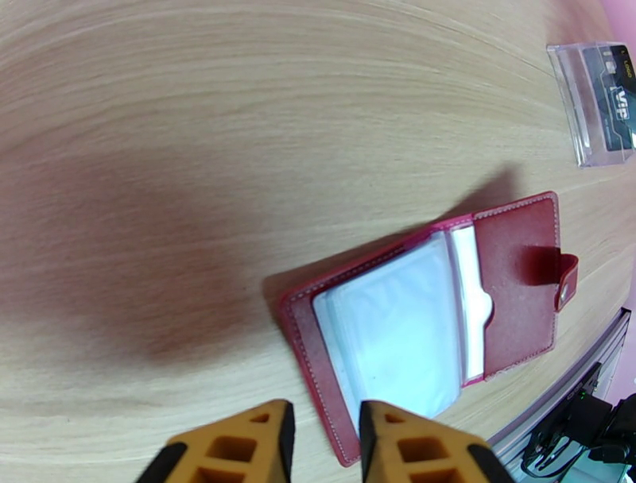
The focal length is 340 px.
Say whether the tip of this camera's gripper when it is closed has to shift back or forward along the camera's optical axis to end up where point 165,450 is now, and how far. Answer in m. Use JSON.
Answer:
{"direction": "back", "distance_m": 0.033}

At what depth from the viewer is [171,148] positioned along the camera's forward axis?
101 mm

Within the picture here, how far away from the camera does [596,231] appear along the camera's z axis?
0.796 ft

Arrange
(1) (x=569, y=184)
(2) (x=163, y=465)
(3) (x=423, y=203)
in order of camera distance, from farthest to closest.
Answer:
(1) (x=569, y=184)
(3) (x=423, y=203)
(2) (x=163, y=465)

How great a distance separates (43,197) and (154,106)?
52 millimetres

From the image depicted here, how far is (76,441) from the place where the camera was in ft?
0.314

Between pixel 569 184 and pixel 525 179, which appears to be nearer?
pixel 525 179

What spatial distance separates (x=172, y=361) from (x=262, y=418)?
0.174ft

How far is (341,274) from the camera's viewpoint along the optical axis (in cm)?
12.6

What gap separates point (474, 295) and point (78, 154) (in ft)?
0.600

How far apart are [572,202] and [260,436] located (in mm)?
272

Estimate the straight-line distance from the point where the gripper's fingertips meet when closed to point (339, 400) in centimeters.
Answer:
4.7

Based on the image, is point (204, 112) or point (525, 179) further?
point (525, 179)

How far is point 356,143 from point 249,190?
0.046 meters

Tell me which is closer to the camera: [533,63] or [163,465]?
[163,465]

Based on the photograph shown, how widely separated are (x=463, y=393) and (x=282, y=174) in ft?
0.558

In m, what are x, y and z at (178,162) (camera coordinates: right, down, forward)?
(-0.048, -0.029, 0.102)

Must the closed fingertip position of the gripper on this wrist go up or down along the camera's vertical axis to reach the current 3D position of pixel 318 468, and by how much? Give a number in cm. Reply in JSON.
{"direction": "down", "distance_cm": 6.7}

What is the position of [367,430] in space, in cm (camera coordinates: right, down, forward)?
(1.2, 4.9, 7.9)

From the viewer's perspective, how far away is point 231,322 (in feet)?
0.390

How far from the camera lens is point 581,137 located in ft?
0.683

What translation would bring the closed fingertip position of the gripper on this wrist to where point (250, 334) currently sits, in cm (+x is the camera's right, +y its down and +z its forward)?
(-2.9, -1.6, 3.2)

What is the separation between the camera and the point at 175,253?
0.351 feet

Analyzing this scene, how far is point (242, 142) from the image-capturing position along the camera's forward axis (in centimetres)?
11.0

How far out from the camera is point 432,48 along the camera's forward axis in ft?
0.440

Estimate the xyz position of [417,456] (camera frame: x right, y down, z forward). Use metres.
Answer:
(0.025, 0.054, 0.072)

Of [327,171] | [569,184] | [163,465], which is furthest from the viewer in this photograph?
[569,184]
